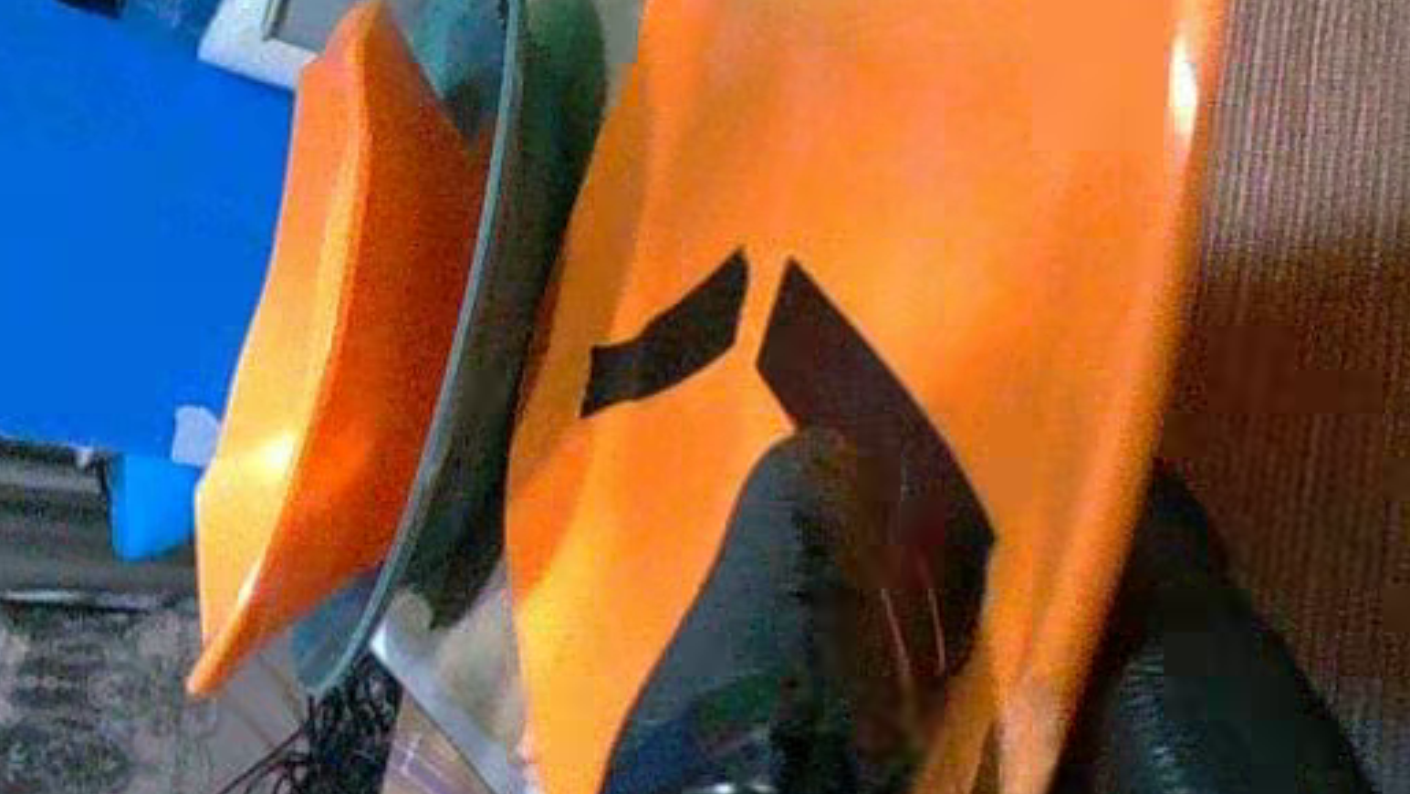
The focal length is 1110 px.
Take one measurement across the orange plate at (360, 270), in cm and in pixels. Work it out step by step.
Actual span ≈ 14.0 cm
Edges: (270, 636), (413, 59)
Apparent span = sqrt((413 - 270)^2 + (636 - 59)^2) = 594 px
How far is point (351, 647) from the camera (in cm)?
25.8
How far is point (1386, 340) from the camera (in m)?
0.105
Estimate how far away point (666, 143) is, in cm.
21.9
